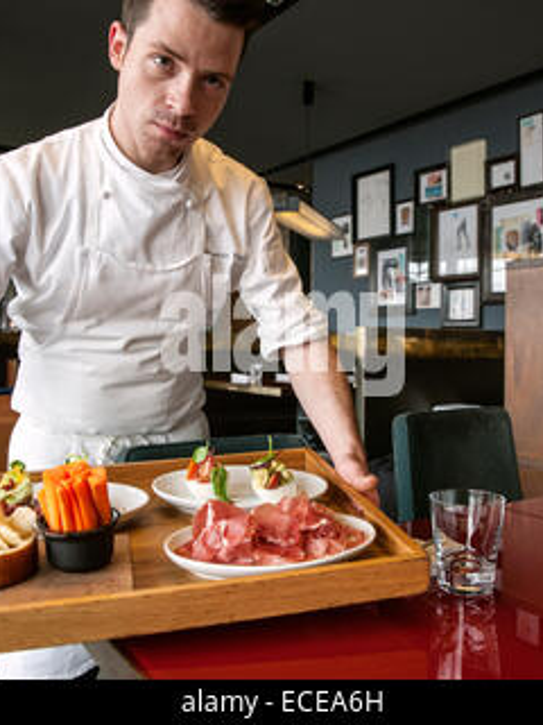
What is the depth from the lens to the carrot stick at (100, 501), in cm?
81.1
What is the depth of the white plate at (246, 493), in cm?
109.7
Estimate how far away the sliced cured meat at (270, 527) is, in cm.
77.3
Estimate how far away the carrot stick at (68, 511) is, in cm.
76.1
